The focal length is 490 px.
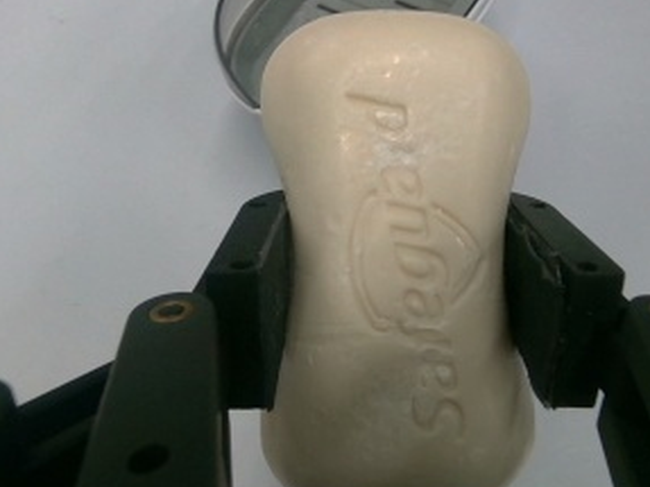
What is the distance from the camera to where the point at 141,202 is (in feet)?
0.777

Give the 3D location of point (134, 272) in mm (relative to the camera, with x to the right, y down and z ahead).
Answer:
(-86, 13, 230)

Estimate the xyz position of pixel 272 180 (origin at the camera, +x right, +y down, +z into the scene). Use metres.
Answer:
(-0.024, -0.030, 0.236)

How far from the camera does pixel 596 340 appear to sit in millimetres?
75

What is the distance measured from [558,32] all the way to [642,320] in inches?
9.02

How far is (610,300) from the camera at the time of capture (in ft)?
0.238

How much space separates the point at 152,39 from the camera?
254mm

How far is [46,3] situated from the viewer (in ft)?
0.856

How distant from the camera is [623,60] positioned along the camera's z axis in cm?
24.3

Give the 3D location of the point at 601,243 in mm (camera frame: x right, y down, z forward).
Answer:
(133, 0, 226)

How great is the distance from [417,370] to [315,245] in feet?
0.097

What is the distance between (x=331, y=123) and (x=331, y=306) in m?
0.034

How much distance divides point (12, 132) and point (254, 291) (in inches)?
8.93

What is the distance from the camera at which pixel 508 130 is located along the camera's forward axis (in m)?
0.093

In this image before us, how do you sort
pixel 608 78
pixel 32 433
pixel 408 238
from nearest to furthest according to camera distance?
pixel 32 433 < pixel 408 238 < pixel 608 78

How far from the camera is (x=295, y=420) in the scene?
93mm

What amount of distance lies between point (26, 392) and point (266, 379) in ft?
0.622

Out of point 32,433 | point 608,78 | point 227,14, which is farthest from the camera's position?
point 608,78

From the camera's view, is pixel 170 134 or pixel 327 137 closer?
pixel 327 137

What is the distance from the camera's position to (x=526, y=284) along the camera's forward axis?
0.087 metres

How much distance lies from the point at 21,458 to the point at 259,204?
0.188 feet

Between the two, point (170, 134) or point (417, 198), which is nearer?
point (417, 198)

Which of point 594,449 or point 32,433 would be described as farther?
point 594,449
